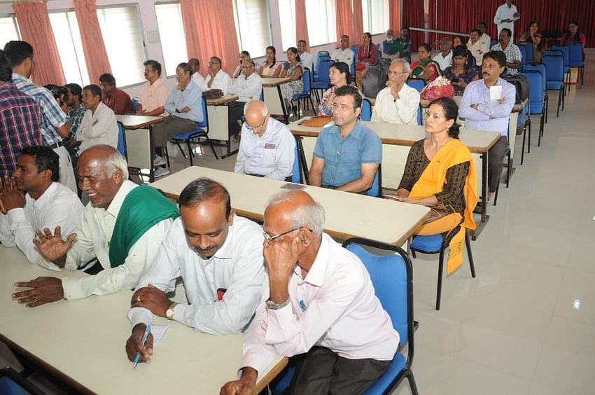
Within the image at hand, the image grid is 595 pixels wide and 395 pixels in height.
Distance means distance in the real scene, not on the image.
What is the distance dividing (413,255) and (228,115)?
353cm

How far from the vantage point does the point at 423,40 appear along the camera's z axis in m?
17.1

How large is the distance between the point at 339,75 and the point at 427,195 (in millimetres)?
2331

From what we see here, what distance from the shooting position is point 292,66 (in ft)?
28.6

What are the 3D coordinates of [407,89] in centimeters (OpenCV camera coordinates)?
(110, -108, 471)

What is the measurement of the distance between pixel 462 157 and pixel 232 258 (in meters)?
1.71

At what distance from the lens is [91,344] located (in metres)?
1.67

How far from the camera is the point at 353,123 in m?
3.41

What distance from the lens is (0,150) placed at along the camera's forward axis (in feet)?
11.4

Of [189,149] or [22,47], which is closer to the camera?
[22,47]

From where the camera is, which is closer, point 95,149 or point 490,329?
point 95,149

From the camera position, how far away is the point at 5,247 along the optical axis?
254 cm

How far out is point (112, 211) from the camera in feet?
7.30

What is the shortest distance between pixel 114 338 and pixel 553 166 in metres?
5.06

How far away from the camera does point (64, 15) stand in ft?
24.5

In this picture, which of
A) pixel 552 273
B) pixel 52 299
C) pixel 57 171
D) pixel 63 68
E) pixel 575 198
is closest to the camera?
pixel 52 299

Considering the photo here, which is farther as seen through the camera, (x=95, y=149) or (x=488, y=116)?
(x=488, y=116)

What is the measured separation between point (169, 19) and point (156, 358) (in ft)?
28.4

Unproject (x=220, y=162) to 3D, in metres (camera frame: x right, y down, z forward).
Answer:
(-1.05, -0.48, 6.40)

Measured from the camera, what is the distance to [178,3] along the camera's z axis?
9.01 meters

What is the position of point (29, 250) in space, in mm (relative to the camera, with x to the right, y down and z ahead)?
(-1329, 262, 2322)

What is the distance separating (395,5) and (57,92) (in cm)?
1425

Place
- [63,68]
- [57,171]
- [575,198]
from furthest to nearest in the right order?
[63,68]
[575,198]
[57,171]
